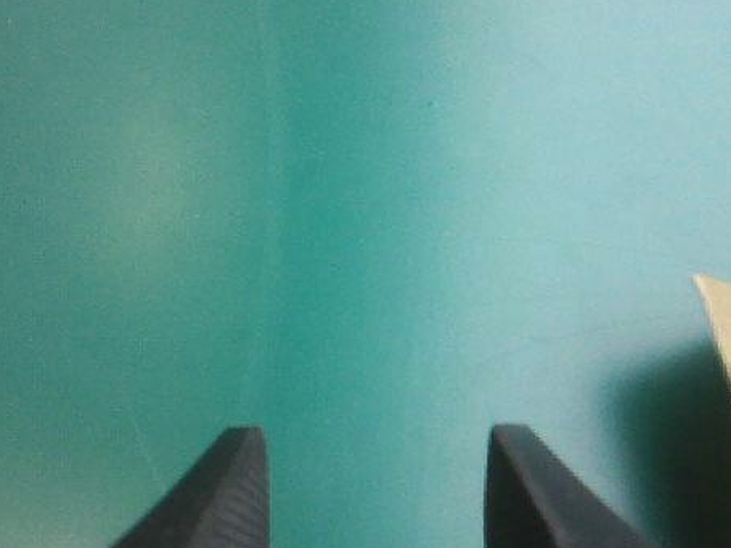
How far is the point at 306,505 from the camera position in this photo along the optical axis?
0.303 metres

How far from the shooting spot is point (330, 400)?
1.045 ft

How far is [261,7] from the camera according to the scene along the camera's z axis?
1.317 feet

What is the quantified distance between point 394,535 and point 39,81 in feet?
0.887

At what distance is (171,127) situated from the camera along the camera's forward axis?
1.228 feet

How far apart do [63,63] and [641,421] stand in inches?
12.29

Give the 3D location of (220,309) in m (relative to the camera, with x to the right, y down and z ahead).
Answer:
(-0.061, 0.015, 0.336)

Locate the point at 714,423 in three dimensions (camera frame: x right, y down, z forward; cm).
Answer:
(13.5, 5.8, 30.9)

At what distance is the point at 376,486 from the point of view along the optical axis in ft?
0.999

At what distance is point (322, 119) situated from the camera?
0.373 m

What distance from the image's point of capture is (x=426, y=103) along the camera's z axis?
375mm

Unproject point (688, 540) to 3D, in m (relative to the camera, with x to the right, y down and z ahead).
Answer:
(0.118, 0.098, 0.292)

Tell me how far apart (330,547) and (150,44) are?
25.4 cm

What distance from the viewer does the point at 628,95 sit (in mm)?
372

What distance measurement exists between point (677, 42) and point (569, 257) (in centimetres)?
12.9

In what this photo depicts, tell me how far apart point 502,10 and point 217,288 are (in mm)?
197

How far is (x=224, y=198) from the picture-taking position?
14.09 inches

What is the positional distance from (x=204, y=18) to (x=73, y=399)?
19.8 centimetres
